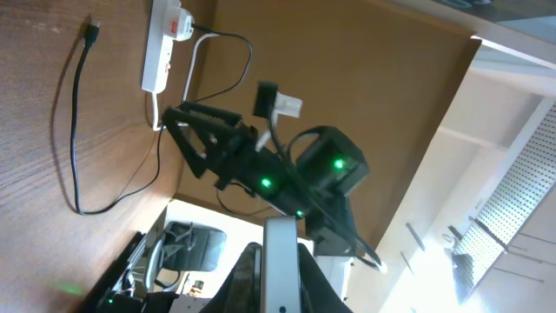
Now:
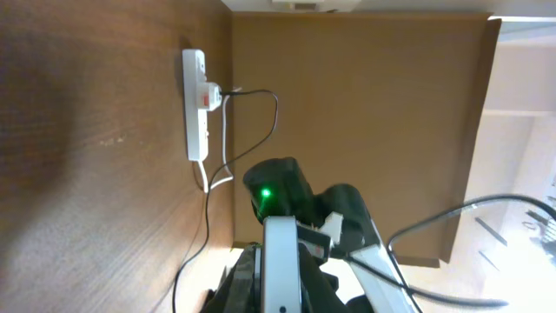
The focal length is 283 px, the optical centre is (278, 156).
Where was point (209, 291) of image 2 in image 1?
[137, 233]
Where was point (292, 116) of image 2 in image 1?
[264, 78]
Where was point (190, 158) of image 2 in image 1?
[144, 87]
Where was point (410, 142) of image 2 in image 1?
[370, 135]
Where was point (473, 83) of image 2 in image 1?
[440, 95]
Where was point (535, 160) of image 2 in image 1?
[469, 183]
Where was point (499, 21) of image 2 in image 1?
[479, 42]
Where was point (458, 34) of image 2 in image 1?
[441, 43]
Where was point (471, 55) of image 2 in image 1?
[447, 67]
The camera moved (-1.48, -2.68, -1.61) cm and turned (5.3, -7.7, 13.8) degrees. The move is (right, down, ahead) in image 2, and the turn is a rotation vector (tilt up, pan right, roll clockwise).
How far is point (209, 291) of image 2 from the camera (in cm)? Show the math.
Match in image 1: (137, 233)
Lens distortion: small
With the camera's turn undone = (137, 233) rotated by (-5.3, 7.7, -13.8) degrees = (202, 284)
Shift in x = 202 - 209 = -7 px, too small to triangulate
Estimated depth ≈ 73.2 cm
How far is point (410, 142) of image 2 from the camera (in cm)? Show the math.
Match in image 1: (370, 135)
Lens distortion: small
With the camera's turn undone = (370, 135) rotated by (-5.3, 7.7, -13.8) degrees = (408, 134)
Shift in y = 134 - 142 = -8 px, too small to triangulate
Estimated depth ≈ 91.4 cm
